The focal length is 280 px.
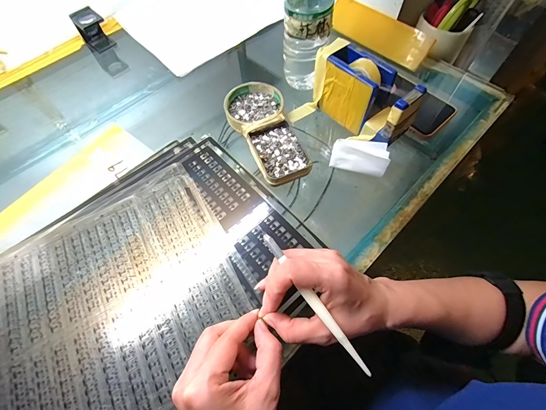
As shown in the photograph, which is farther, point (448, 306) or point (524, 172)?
point (524, 172)

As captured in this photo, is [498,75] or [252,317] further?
[498,75]

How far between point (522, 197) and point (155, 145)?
5.592 feet

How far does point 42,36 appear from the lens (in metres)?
0.501

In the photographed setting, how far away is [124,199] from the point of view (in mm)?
355

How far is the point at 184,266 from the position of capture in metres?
0.310

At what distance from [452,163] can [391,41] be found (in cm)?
24.3

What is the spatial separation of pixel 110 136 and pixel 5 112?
30.1 centimetres

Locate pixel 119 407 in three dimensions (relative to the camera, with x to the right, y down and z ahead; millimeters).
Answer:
(-137, 181, 251)

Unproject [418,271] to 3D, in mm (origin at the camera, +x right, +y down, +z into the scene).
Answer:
(568, 260, 1100)

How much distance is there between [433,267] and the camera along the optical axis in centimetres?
110.7

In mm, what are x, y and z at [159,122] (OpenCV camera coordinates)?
(-276, -200, 688)

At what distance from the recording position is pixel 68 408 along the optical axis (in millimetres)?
253

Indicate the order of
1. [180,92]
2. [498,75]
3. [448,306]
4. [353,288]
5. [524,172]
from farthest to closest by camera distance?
[524,172] → [498,75] → [180,92] → [448,306] → [353,288]

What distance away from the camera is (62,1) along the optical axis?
0.492m

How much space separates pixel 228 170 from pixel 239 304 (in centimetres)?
17.0

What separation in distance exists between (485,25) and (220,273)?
56.8 cm

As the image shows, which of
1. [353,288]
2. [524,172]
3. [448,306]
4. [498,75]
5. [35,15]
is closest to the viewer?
[353,288]

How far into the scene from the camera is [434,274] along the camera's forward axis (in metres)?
1.101

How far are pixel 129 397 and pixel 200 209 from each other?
19.5 centimetres

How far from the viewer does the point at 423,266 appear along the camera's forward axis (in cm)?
111.8

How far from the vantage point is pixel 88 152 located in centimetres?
39.1

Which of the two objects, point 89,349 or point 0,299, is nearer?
point 89,349
